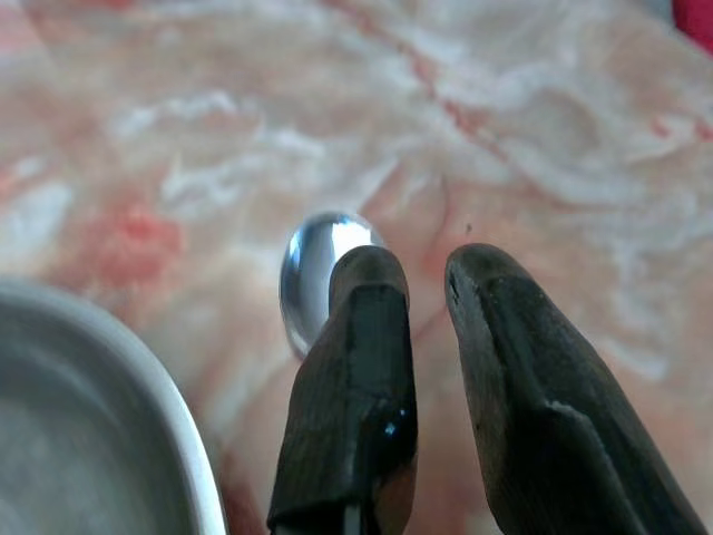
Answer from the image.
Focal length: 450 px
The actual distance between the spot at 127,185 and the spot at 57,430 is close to 123mm.
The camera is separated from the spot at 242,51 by 293mm.
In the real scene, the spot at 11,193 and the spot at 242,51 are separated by 162mm, point to point.
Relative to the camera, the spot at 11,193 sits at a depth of 207mm.
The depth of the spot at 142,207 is 201mm.
